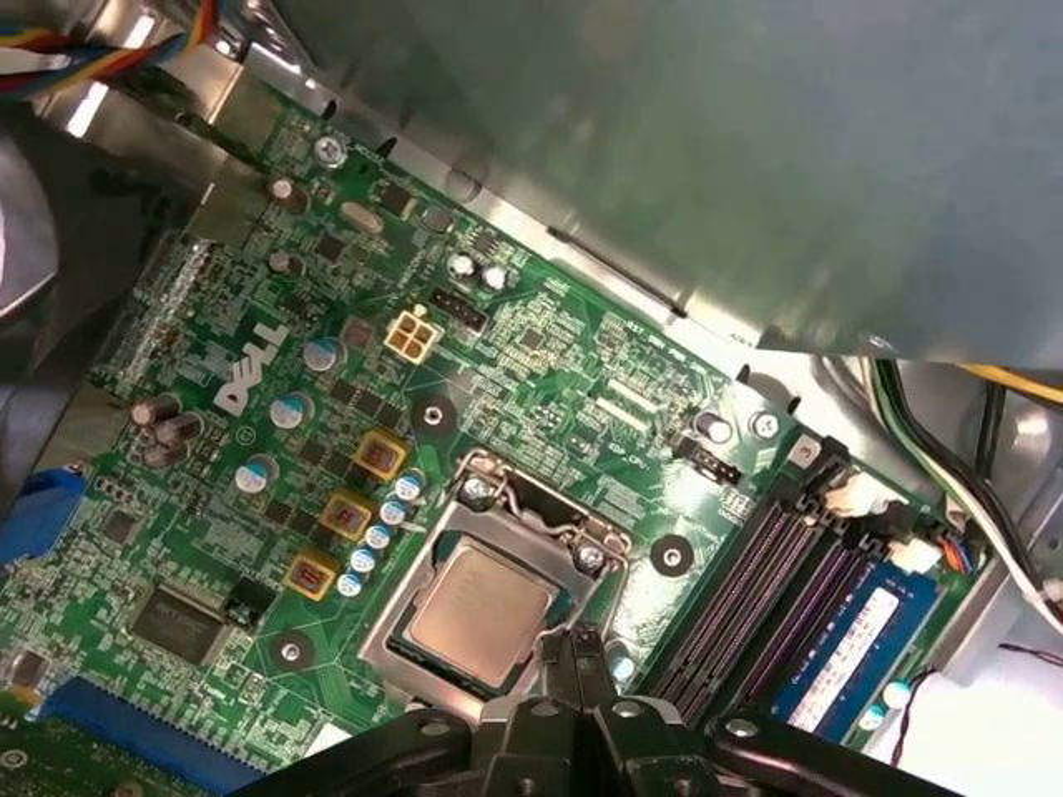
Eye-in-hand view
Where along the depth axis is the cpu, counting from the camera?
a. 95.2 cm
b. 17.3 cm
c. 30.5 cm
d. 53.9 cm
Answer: b.
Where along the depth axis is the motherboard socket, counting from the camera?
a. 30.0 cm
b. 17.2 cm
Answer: b.
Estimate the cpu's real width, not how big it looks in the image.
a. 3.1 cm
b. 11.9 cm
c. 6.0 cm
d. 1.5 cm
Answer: a.
